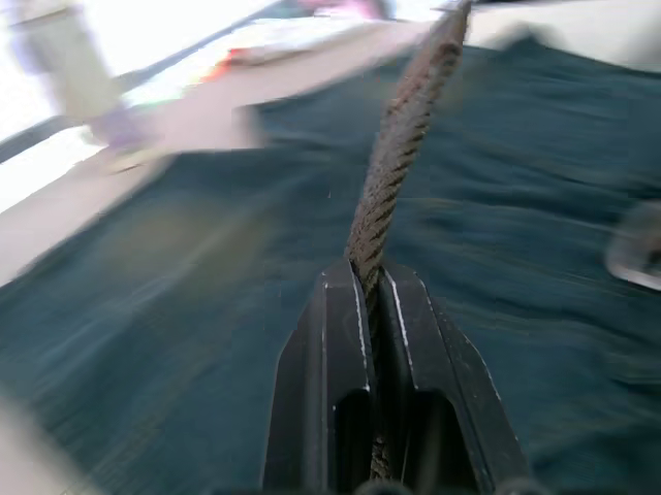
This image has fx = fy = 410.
Quick check: how far is the spot at pixel column 426, row 300 from the spot at pixel column 402, row 374, in mm? 16 millimeters.
Quick check: how far is the spot at pixel column 635, row 344 from the spot at pixel column 263, row 265, in mm? 204 millimeters.
Quick check: how far is the spot at pixel column 366, row 464 from the spot at pixel column 183, row 468, in mm? 155 millimeters.
the spot at pixel column 366, row 464 further from lens than the spot at pixel column 263, row 265 No.
Does the spot at pixel column 43, row 427 or the spot at pixel column 183, row 468 sit farther from the camera? The spot at pixel column 43, row 427.
What is the depth value of the spot at pixel column 426, row 300, in mm? 73 millimeters.
Would you say the spot at pixel column 635, row 344 or the spot at pixel column 402, row 374 is farther from the camera? The spot at pixel column 635, row 344.
